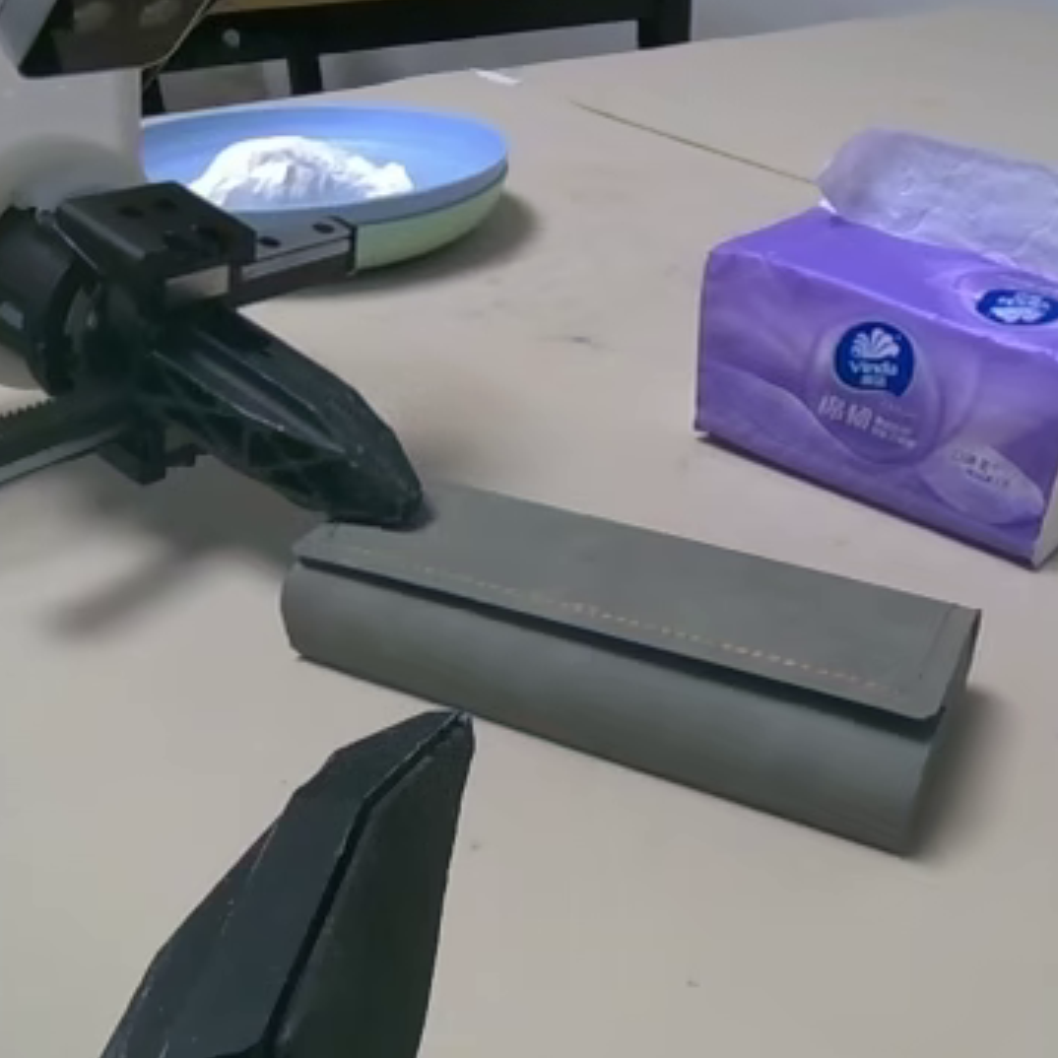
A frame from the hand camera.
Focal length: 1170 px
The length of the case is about sixteen centimetres.
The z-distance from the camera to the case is twenty-five centimetres.
